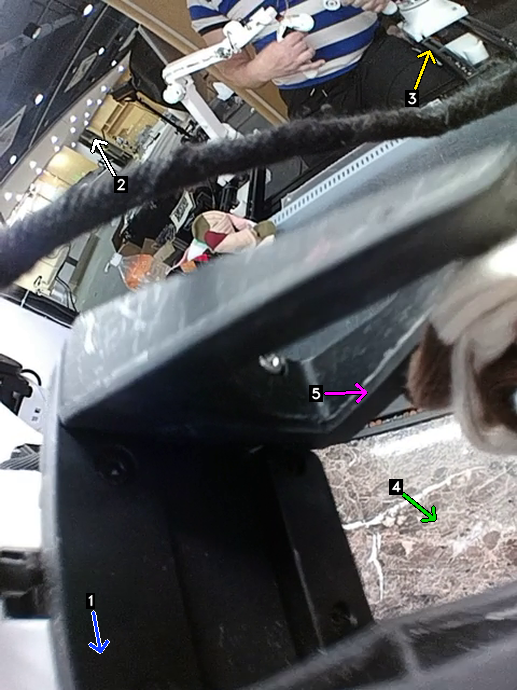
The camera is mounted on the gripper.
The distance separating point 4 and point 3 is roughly 87.6 centimeters.
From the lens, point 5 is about 7.1 centimeters away.
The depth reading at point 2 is 419.6 centimeters.
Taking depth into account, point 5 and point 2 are 558.0 centimeters apart.
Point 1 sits 3.8 centimeters from the camera.
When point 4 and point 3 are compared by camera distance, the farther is point 3.
